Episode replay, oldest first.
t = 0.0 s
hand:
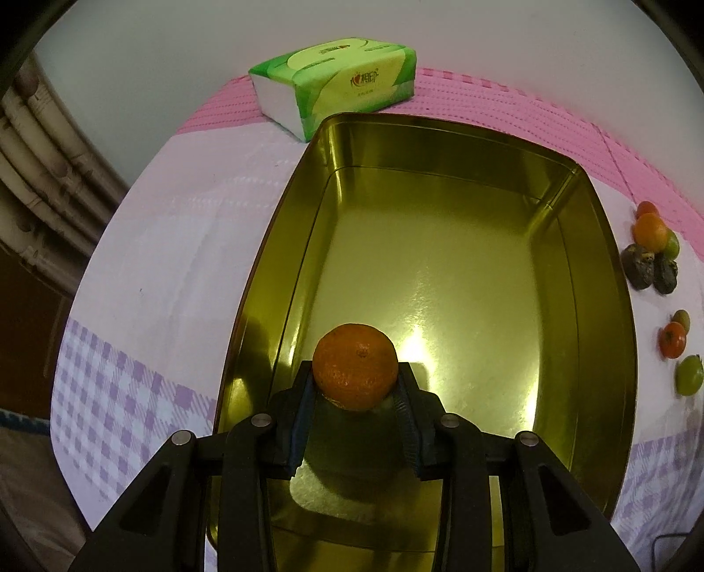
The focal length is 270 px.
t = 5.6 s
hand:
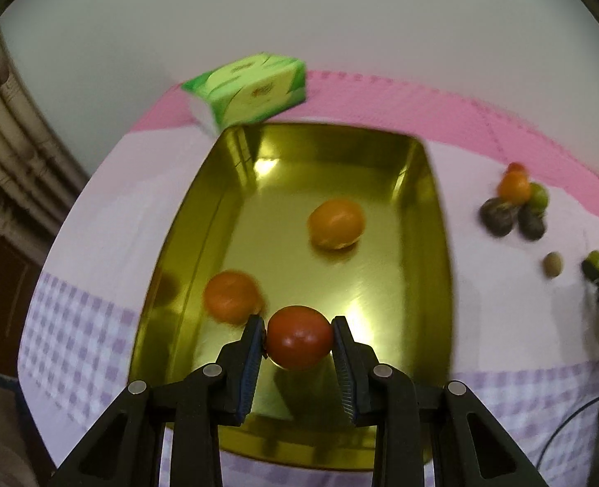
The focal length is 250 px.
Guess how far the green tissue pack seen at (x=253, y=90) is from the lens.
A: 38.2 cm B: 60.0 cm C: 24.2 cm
C
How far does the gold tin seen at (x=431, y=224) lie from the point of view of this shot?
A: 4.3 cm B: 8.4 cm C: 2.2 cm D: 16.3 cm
D
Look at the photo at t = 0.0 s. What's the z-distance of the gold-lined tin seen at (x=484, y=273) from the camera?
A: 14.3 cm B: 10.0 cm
A
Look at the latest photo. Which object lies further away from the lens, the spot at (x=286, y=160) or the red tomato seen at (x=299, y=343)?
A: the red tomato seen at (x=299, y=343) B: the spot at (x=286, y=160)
B
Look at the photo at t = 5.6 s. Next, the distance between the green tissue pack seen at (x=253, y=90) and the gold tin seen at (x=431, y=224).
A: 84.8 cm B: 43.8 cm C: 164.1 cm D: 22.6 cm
D
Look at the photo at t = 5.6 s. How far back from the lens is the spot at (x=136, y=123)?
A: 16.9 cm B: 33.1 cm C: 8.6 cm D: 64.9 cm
B
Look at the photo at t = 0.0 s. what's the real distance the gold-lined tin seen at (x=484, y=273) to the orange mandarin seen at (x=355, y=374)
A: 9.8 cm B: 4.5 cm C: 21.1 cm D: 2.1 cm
A
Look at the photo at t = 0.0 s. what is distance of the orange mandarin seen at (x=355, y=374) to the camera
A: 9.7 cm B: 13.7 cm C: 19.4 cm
A
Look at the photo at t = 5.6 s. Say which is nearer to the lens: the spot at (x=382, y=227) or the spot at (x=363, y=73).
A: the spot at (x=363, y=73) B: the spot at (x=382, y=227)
B
